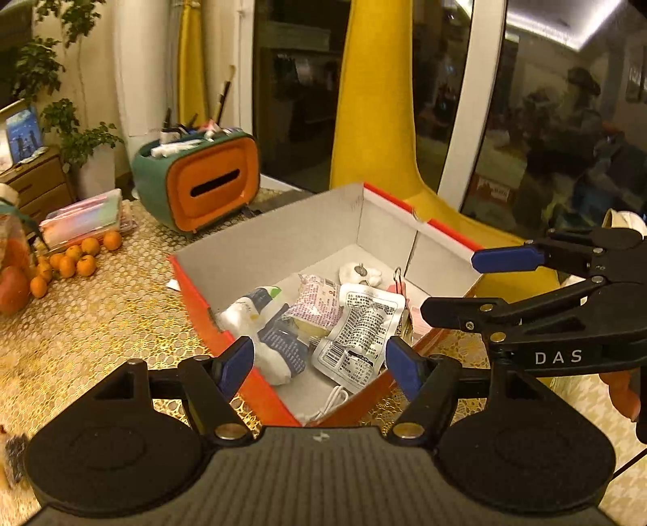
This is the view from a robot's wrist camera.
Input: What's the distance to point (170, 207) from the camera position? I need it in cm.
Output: About 38.8cm
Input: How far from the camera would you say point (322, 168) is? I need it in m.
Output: About 1.545m
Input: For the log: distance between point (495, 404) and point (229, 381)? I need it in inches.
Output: About 3.5in
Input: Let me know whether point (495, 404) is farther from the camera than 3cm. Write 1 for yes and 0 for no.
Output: 1
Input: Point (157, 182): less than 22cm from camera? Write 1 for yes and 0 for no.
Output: 0
